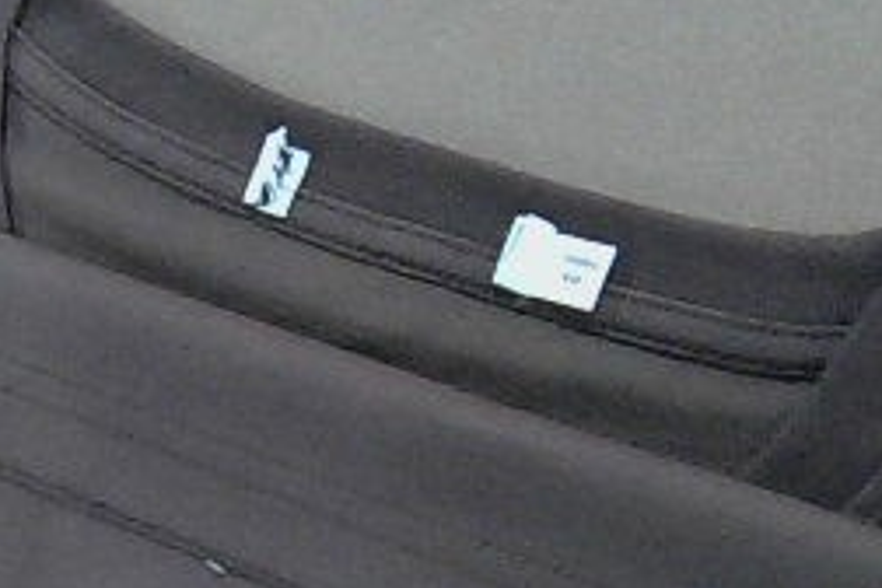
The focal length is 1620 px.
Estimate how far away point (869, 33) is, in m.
0.270
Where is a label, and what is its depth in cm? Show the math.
Location: (561, 267)
Endpoints: (506, 246), (604, 285)
Size in pixels = √((604 - 506)² + (285 - 246)²) = 105 px
Physical size ≈ 1.8 cm
Depth = focal length · physical size / size in pixels = 1620 · 1.8 / 105 = 27.8 cm
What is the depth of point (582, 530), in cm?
26.8
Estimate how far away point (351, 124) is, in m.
0.290
